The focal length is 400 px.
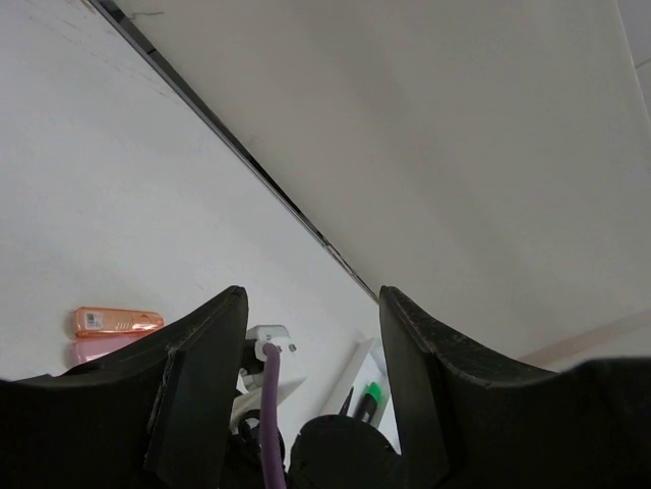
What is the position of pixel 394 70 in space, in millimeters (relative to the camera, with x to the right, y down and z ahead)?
(99, -269, 593)

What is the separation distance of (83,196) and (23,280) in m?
0.114

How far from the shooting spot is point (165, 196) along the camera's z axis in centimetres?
50.3

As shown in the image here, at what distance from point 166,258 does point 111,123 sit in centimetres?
18.5

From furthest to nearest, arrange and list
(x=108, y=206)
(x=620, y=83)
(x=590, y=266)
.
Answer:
(x=590, y=266), (x=620, y=83), (x=108, y=206)

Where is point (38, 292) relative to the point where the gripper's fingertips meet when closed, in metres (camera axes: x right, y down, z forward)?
(-0.242, 0.020, 0.187)

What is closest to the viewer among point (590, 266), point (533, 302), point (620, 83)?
point (620, 83)

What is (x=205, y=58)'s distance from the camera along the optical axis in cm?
62.0

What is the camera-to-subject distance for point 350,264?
846mm

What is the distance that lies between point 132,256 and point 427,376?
1.378 ft

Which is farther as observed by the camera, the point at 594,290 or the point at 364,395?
the point at 594,290

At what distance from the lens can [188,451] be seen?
0.088 metres

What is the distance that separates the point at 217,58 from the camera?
61.8 centimetres

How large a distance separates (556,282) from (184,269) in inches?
28.52

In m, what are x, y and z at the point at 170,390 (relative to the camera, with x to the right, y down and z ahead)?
(-0.031, 0.027, 0.078)

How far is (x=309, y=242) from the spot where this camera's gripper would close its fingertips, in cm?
59.6

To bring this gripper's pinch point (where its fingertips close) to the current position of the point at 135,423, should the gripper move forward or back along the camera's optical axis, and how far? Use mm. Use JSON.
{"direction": "back", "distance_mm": 85}

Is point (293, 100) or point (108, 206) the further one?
point (293, 100)

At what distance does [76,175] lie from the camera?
0.416 m

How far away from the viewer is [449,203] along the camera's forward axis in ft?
2.381

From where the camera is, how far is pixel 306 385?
553 mm

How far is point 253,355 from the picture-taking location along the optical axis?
10.45 inches

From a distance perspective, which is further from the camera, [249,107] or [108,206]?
[249,107]

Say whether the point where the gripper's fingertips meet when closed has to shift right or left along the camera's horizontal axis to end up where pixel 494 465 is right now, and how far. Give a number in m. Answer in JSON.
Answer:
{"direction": "right", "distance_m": 0.029}

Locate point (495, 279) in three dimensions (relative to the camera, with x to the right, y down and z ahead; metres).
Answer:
(0.348, 0.061, 0.823)

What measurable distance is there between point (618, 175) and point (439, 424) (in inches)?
29.98

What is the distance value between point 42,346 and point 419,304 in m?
0.724
